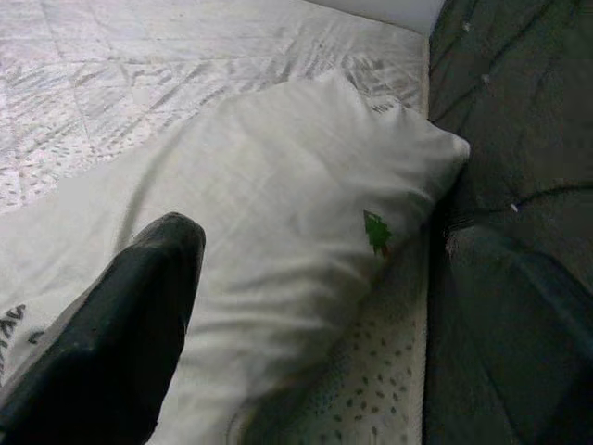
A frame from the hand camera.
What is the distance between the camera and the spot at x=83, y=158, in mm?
About 562 mm.
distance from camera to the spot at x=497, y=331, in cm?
Maybe 8.0 cm.
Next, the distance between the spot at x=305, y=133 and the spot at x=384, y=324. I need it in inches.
Roughly 9.7 in.
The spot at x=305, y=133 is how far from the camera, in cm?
About 42.1 cm from the camera.
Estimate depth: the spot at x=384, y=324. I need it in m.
Maybe 0.463 m.
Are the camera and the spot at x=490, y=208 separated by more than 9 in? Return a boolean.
true
